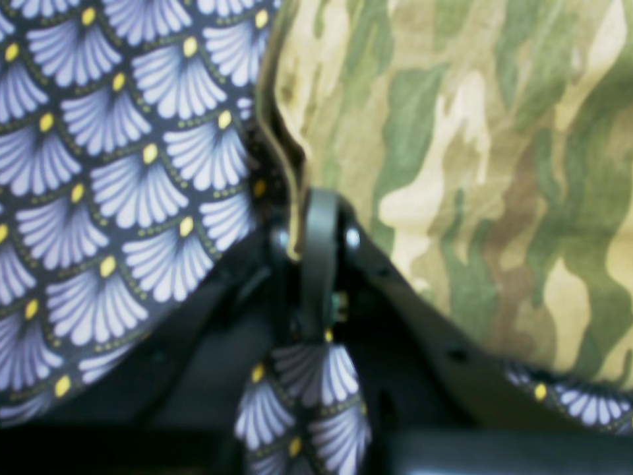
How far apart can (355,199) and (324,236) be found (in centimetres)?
3.2

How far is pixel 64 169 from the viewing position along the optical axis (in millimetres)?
122

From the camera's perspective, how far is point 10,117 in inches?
4.77

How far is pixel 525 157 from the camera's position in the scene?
0.426 ft

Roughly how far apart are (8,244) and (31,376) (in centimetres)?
4.5

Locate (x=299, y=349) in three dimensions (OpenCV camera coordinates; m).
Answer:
(-0.006, 0.039, 0.124)

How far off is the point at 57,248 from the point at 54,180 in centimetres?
2.4

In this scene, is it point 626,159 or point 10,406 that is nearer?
point 10,406

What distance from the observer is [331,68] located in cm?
12.4

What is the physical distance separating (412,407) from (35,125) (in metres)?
0.147

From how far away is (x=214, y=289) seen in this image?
0.251ft

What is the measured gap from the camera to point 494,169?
128 millimetres

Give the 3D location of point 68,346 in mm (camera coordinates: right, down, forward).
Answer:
(-83, 37, 116)

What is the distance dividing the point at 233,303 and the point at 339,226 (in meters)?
0.037

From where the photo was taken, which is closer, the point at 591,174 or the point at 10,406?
the point at 10,406

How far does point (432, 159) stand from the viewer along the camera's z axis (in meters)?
0.126

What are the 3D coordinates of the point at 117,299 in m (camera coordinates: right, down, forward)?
(-0.068, 0.021, 0.119)

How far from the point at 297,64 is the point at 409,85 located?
4.1 cm

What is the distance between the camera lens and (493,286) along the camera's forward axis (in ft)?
0.405

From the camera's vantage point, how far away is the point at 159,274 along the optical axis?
0.400 ft

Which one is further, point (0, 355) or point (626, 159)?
point (626, 159)
